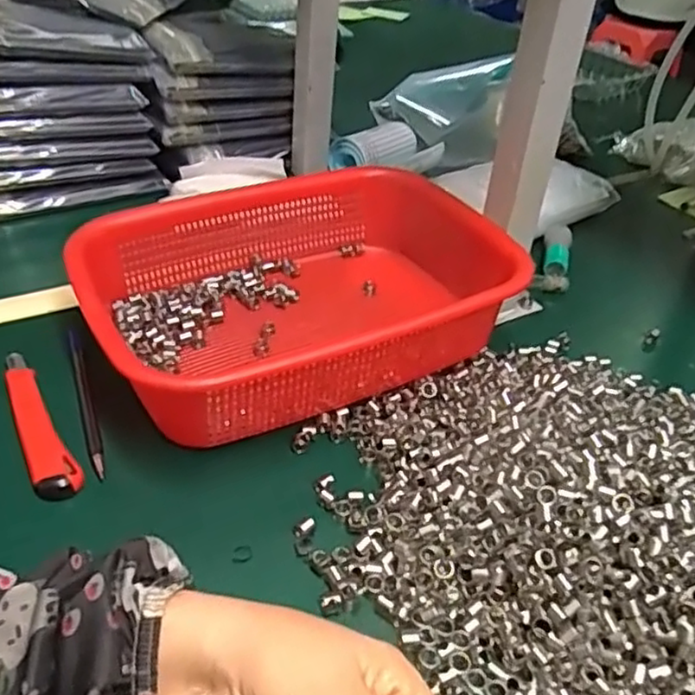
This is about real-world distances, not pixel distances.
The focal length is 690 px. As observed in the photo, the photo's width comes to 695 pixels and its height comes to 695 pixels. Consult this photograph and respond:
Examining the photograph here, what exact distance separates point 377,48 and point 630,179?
0.773 meters

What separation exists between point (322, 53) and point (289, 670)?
1.985ft

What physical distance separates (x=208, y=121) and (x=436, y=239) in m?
0.294

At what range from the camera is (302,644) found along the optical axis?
0.818 feet

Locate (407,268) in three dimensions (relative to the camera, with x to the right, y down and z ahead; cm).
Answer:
(4.9, -6.5, 57.1)

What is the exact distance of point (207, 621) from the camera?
0.842ft

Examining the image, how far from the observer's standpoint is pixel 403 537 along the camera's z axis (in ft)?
1.204

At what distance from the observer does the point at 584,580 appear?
0.331 meters

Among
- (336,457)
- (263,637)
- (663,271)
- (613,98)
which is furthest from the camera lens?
(613,98)

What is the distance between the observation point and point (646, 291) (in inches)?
27.92

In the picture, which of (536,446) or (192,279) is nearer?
(536,446)

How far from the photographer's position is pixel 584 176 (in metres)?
0.727

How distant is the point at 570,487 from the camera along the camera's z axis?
1.196 ft

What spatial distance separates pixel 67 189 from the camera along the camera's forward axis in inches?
26.40

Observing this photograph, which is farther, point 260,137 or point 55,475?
point 260,137

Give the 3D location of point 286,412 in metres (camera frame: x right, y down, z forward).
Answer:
(-0.037, 0.040, 0.427)

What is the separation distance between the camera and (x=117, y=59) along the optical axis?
656 mm

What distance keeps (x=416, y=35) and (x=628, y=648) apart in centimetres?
136.3

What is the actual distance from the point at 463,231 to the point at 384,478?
0.725ft

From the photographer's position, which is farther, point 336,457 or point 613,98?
point 613,98

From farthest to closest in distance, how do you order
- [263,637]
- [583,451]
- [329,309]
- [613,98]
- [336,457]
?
[613,98], [329,309], [336,457], [583,451], [263,637]

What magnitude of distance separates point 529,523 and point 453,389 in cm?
12.0

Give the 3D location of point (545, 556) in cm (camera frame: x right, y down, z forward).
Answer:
(9.9, 10.5, 34.9)
